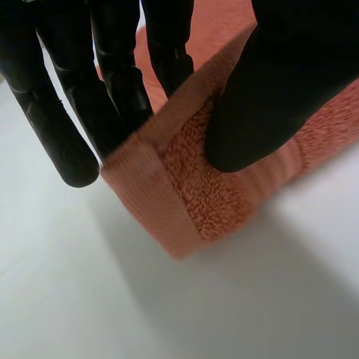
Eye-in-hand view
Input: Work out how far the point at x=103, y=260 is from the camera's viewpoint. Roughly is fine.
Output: Roughly 0.20 meters
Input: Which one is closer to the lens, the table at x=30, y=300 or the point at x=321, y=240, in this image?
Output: The point at x=321, y=240
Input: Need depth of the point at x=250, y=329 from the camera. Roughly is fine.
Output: Roughly 0.14 meters
